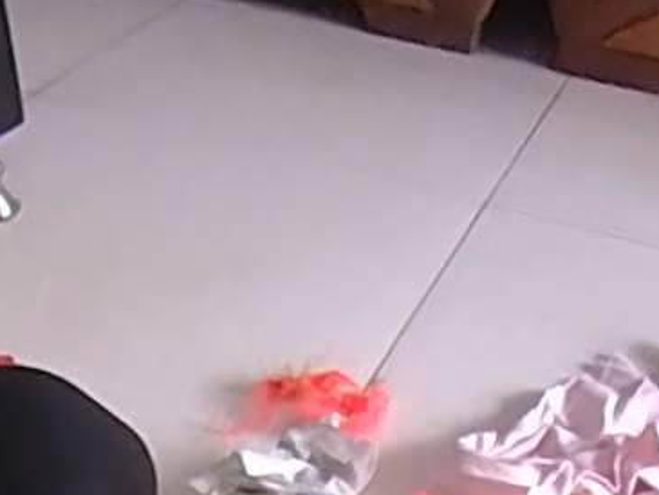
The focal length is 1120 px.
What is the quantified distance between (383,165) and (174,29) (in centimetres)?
45.4

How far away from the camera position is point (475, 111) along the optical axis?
1680 millimetres

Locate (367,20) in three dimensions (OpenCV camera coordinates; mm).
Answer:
(61, -343, 1752)

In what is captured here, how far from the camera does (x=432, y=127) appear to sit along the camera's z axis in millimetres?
1752

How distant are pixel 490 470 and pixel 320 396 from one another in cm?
18.4

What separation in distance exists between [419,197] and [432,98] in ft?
0.547

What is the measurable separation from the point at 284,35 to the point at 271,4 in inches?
2.07

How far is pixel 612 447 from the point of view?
0.897m

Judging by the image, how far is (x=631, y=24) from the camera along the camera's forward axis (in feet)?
5.105

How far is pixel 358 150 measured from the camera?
6.109 ft

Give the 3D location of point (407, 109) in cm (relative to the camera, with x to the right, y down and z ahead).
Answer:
(12.3, -21.3, 176.6)

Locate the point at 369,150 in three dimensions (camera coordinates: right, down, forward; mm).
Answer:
(67, -155, 1845)

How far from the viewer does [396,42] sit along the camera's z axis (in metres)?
1.718

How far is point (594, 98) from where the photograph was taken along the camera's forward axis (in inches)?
61.87

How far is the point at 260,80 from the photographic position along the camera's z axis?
1.938 m

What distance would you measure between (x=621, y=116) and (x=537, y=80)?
5.83 inches

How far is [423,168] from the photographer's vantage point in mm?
1782
